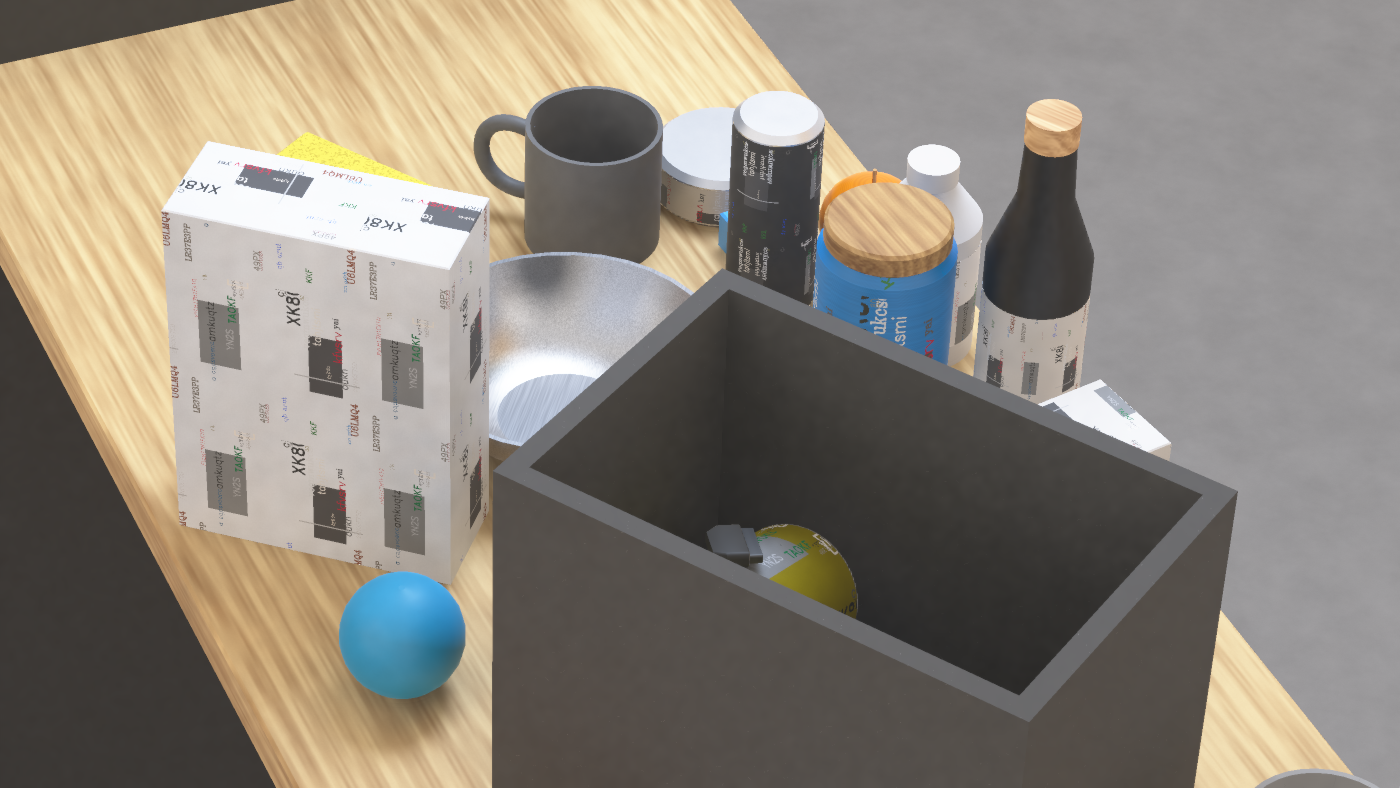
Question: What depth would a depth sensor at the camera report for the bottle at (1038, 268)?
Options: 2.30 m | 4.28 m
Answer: 2.30 m

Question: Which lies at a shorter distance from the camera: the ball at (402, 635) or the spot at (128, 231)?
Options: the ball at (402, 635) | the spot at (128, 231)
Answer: the ball at (402, 635)

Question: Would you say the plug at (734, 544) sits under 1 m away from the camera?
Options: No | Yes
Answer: No

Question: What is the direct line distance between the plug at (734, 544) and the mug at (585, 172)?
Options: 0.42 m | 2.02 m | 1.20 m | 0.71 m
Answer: 0.42 m

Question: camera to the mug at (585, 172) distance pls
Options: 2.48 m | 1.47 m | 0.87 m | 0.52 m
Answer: 2.48 m

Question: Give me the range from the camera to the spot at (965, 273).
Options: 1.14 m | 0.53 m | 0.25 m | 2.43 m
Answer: 2.43 m

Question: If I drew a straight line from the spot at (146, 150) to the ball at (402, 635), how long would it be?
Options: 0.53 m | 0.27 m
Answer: 0.53 m

